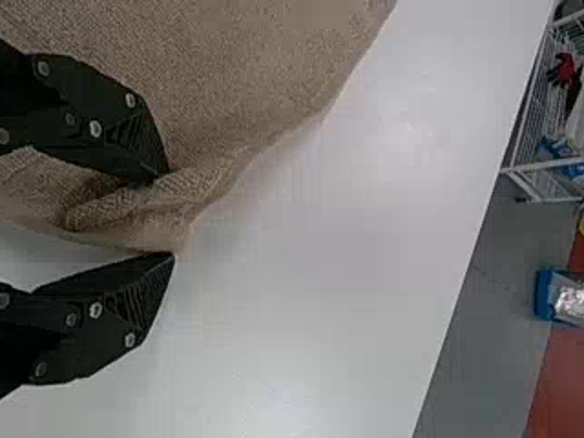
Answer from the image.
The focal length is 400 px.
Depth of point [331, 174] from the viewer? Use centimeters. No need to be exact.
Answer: roughly 26 cm
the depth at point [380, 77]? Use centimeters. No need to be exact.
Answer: roughly 28 cm
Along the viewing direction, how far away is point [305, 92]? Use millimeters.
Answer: roughly 254 mm
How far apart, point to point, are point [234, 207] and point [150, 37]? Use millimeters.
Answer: roughly 103 mm
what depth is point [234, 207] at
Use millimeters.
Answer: roughly 231 mm
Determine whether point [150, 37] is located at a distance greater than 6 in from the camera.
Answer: yep
